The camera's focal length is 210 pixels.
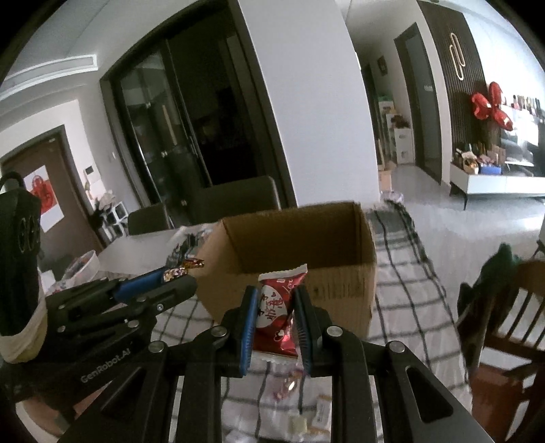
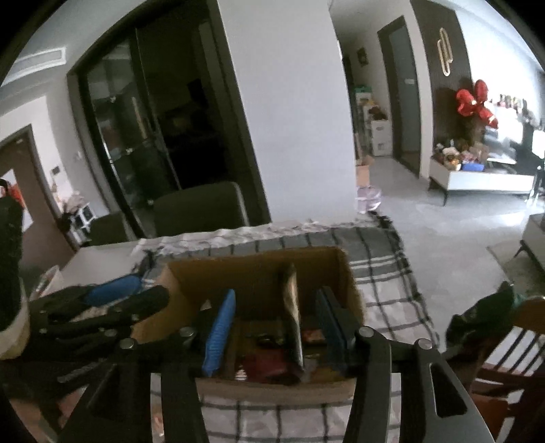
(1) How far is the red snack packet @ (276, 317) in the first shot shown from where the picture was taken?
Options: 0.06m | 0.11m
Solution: 0.11m
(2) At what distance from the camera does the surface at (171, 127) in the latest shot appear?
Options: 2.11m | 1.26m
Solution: 1.26m
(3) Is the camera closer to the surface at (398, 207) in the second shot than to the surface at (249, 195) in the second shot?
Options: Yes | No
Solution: No
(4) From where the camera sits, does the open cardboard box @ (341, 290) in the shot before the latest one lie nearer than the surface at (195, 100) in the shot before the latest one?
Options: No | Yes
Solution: Yes
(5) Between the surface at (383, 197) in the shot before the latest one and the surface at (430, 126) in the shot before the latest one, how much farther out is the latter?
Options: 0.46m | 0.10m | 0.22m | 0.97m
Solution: 0.46m
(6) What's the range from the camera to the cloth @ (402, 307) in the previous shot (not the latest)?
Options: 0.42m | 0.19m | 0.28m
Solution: 0.28m
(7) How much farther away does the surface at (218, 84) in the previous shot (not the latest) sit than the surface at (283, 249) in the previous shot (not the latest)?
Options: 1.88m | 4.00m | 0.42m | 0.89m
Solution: 0.89m
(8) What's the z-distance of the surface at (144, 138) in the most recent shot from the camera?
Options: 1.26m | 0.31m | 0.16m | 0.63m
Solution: 1.26m
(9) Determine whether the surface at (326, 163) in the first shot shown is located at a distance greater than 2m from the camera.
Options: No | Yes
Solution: No
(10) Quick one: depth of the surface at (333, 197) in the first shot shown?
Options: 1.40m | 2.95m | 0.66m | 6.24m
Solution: 1.40m
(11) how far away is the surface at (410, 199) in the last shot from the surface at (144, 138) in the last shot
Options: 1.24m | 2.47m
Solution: 2.47m
